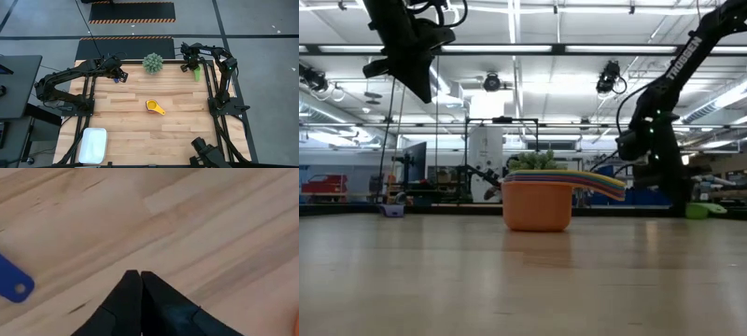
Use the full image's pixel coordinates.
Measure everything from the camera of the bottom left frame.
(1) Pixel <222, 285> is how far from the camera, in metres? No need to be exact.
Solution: 0.34
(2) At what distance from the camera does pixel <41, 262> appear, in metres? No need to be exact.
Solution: 0.30
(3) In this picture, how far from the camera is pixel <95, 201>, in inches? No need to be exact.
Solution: 13
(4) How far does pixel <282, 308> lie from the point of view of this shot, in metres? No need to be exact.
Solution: 0.35
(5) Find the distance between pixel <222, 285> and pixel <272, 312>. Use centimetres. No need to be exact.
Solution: 6
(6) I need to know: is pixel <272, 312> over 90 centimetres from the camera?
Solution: No.
